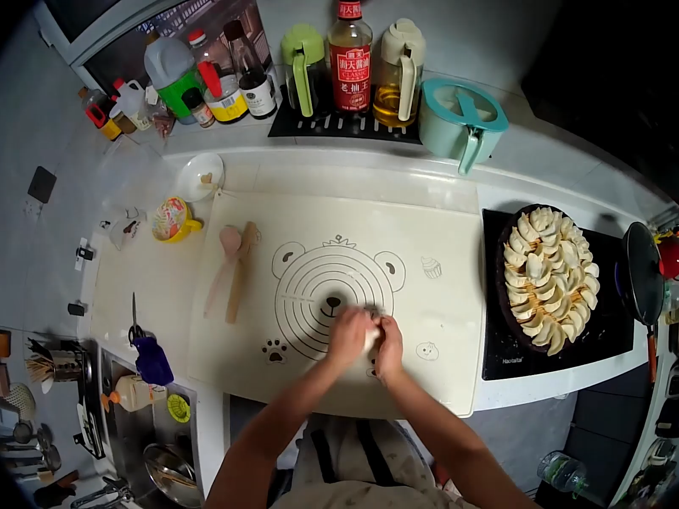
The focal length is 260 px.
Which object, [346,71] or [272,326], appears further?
[272,326]

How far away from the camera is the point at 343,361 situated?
421mm

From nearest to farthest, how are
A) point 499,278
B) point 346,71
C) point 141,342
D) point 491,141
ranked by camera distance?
point 346,71, point 491,141, point 499,278, point 141,342

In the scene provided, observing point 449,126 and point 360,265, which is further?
point 360,265

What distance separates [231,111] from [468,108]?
19.66 inches

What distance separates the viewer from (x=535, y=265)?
449 mm

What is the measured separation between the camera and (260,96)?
477 millimetres

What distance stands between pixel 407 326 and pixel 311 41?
57.0 cm

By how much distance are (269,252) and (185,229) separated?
0.256 m

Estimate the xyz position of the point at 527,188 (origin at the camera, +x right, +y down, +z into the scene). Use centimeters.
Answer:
(56.9, -20.4, 62.5)

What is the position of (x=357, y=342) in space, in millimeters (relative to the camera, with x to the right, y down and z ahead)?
(30, 153, 434)

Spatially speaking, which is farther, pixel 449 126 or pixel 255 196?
pixel 255 196

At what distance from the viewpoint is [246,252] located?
23.23 inches

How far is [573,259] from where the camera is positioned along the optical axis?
0.451 m

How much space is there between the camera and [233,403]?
645 mm

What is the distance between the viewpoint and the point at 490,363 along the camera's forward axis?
50.4cm

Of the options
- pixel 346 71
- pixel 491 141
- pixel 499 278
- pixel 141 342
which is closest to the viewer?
pixel 346 71

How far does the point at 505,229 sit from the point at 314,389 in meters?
0.512

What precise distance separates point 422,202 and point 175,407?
1.066 metres

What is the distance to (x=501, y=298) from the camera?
1.523 ft

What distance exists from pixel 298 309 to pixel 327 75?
18.75 inches

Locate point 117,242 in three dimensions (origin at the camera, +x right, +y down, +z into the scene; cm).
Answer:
(-68.3, -3.8, 58.8)

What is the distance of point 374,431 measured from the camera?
53.1 cm
